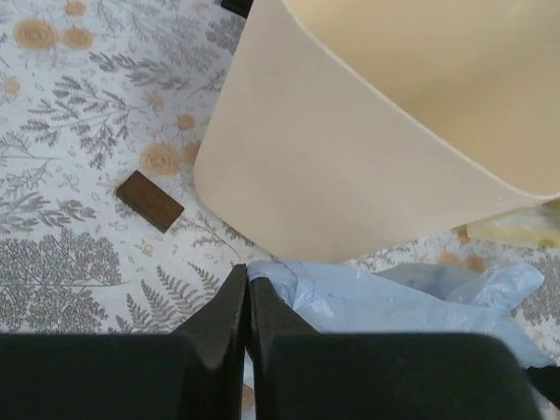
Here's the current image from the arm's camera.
Is the point at (72, 90) less than 25 in out from the lens? (Y/N) Answer: Y
Is the point at (237, 161) less than 8 in out from the lens? (Y/N) Answer: N
Is the point at (510, 234) less than 9 in out from the lens? (Y/N) Answer: N
Is the point at (191, 127) less than 33 in out from the lens? (Y/N) Answer: Y
Is the point at (536, 121) less than 30 in out from the lens? (Y/N) Answer: Y
